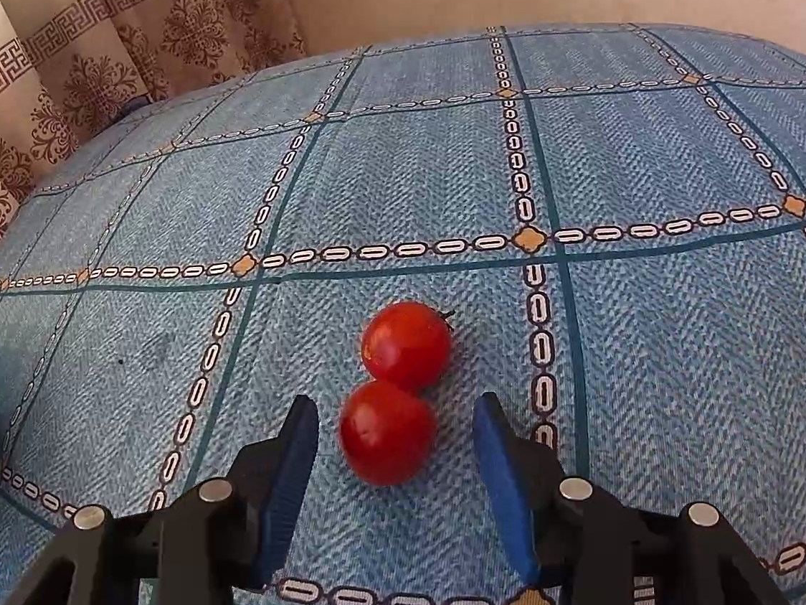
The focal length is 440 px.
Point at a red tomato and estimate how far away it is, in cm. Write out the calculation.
Pixel: (385, 423)
Edge pixels: (340, 414), (427, 456)
Size in the image = sqrt((427 - 340)^2 + (456 - 414)^2) = 97 px
True size ≈ 2.6 cm
Depth = focal length * true size / size in the image = 440 * 2.6 / 97 = 11.8 cm
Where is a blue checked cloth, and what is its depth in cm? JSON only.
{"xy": [700, 270], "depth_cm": 13.3}
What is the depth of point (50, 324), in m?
0.207
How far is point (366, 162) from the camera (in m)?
0.219
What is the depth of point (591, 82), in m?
0.234
